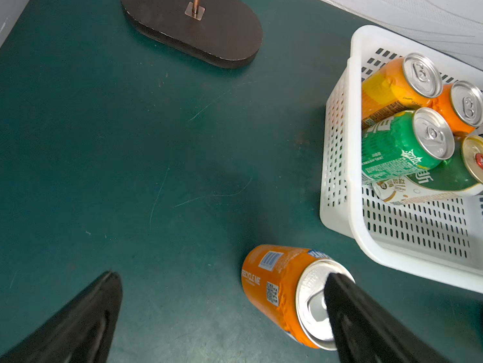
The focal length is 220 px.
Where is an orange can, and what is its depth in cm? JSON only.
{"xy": [283, 272], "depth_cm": 16.9}
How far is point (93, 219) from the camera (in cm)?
23.8
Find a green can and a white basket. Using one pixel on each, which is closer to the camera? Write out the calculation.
Green can: at (407, 144), depth ≈ 22.2 cm
White basket: at (465, 243), depth ≈ 33.5 cm
Comparison: 22.2 < 33.5
Closer to the camera: green can
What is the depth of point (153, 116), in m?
0.285
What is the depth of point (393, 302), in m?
0.287
